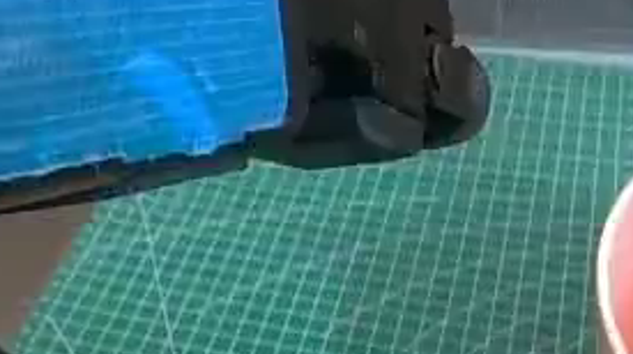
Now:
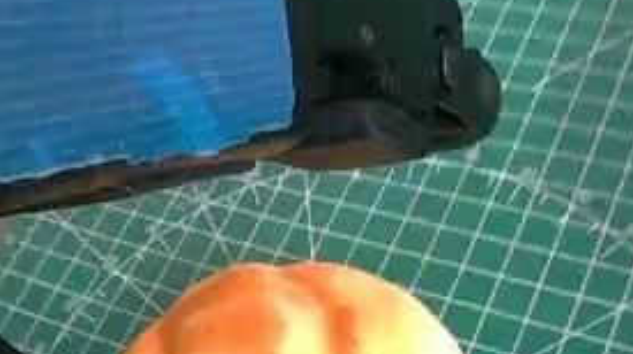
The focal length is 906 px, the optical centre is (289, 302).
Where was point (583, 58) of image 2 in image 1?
[351, 316]
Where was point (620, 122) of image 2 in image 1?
out of view
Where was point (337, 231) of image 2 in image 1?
out of view
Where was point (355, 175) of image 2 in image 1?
out of view
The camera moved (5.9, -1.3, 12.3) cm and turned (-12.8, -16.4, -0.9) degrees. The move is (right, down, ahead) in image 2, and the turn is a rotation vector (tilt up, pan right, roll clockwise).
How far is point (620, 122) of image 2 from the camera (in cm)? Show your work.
Same point in image 1: out of view, so can't triangulate
Depth by eye ~ 23.0 cm
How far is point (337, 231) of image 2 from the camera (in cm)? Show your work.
Same point in image 1: out of view, so can't triangulate
Depth by eye ~ 23.8 cm
